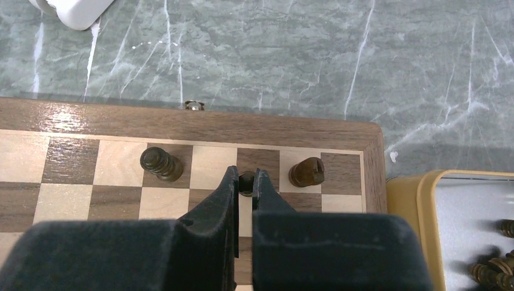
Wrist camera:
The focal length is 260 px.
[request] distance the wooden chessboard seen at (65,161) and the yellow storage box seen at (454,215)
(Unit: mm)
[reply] 302 mm.
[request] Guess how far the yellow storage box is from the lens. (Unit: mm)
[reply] 223 mm.
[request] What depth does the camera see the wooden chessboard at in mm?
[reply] 169 mm.
